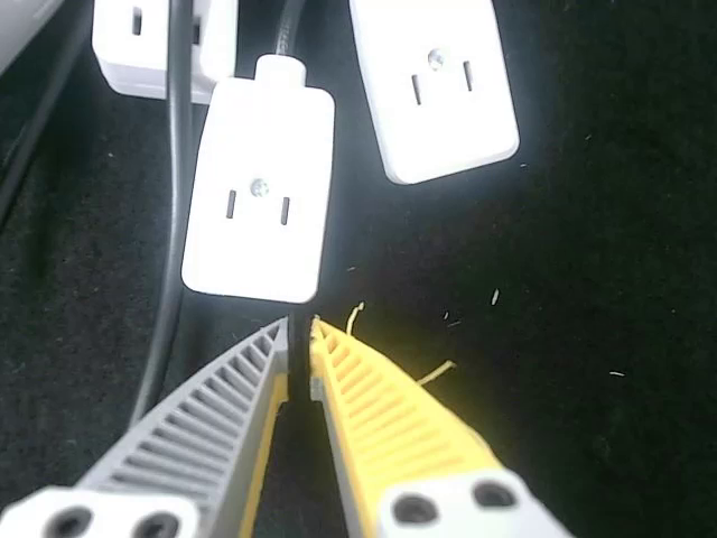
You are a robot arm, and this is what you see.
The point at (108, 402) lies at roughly 132 mm from the camera.
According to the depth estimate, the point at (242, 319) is 133 mm from the camera.
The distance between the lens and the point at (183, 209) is 126 mm.
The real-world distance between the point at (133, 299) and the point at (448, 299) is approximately 82 mm.
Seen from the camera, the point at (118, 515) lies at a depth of 69 mm.
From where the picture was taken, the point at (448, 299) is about 134 mm away.
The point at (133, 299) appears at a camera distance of 133 mm.
